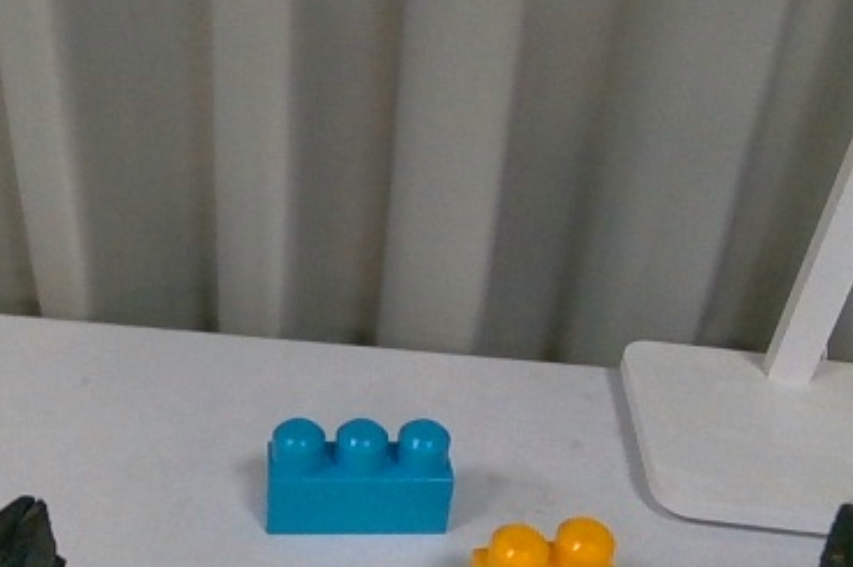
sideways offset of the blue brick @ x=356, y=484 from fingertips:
0.3 cm left
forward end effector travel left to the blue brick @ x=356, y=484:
30.4 cm
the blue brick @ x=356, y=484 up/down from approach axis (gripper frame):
22.8 cm down
